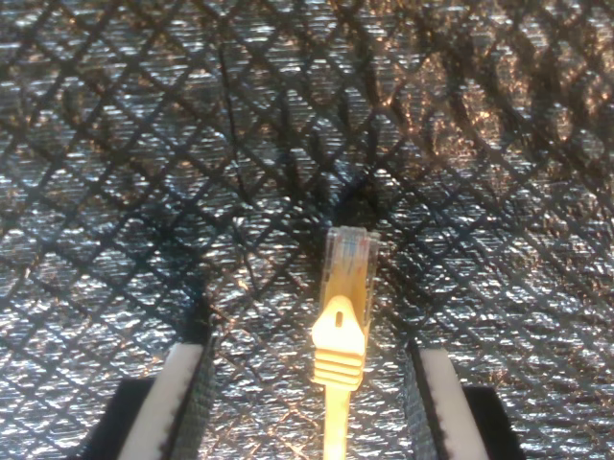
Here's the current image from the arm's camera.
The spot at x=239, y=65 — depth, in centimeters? It's roughly 11.8 cm from the lens.
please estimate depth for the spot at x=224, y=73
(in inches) Roughly 4.7 in.
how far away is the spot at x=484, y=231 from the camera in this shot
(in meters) That's 0.136 m.
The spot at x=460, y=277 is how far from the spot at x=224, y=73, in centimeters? Just about 7.1 cm.
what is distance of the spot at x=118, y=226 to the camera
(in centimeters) Its depth is about 12.9 cm.
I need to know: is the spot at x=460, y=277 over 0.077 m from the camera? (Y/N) Y
